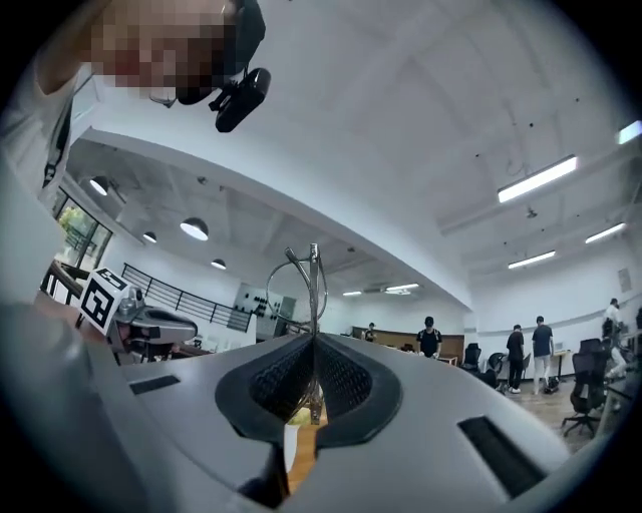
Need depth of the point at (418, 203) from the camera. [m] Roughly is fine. around 2.41 m
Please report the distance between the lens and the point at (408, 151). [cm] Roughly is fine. around 178 cm
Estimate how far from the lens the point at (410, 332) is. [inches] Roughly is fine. around 179 in
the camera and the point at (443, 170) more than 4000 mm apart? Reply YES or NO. NO
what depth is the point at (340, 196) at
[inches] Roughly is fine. around 55 in
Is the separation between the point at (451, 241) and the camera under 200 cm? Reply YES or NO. NO
